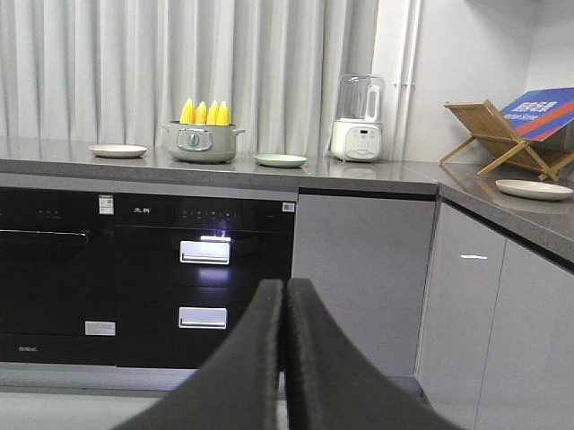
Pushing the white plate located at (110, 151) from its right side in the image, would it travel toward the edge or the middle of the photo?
the edge
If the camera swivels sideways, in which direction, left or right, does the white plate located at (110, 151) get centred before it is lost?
left
